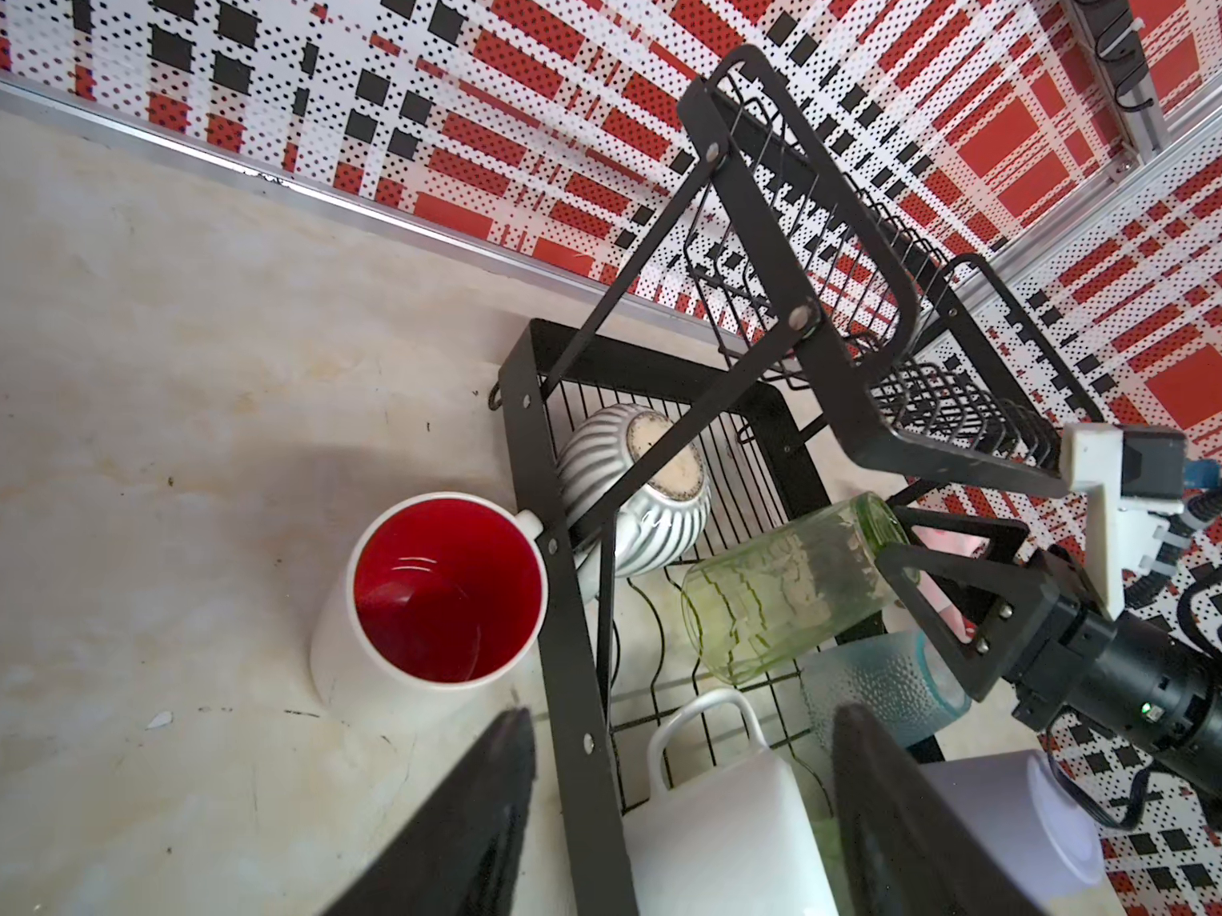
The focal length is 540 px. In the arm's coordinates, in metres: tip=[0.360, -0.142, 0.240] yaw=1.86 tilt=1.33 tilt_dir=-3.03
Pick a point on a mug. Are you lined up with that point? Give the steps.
Mug: pixel (429, 624)
Going straight down, the gripper lands at: (356, 903)
Error right in the image: about -0.010 m (measured parallel to the ground, though from here the point appears right of the landing spot)
Error up in the image: about 0.107 m
Image right, in the arm's axes = (cos(yaw), sin(yaw)) = (cos(1.86), sin(1.86)) = (-0.285, 0.958)
Image up, in the arm's axes = (-sin(yaw), cos(yaw)) = (-0.958, -0.285)
Move = error right * image right + error up * image up = -0.010 * (-0.285, 0.958) + 0.107 * (-0.958, -0.285) = (-0.100, -0.040) m
Goal = tip + move = (0.360, -0.142) + (-0.100, -0.040) = (0.260, -0.182) m
Length of the move = sqrt((-0.100)^2 + (-0.040)^2) = 0.108 m
Lined up (within 0.02 m)? 0.108 >= 0.02, so no
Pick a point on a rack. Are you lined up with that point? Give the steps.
Rack: pixel (819, 321)
Going straight down, the gripper lands at: (356, 903)
Error right in the image: about 0.043 m
Error up in the image: about 0.131 m
Image right, in the arm's axes = (cos(yaw), sin(yaw)) = (cos(1.86), sin(1.86)) = (-0.285, 0.958)
Image up, in the arm's axes = (-sin(yaw), cos(yaw)) = (-0.958, -0.285)
Move = error right * image right + error up * image up = 0.043 * (-0.285, 0.958) + 0.131 * (-0.958, -0.285) = (-0.138, 0.004) m
Goal = tip + move = (0.360, -0.142) + (-0.138, 0.004) = (0.222, -0.138) m
Length of the move = sqrt((-0.138)^2 + 0.004^2) = 0.138 m
Lined up (within 0.02 m)? 0.138 >= 0.02, so no
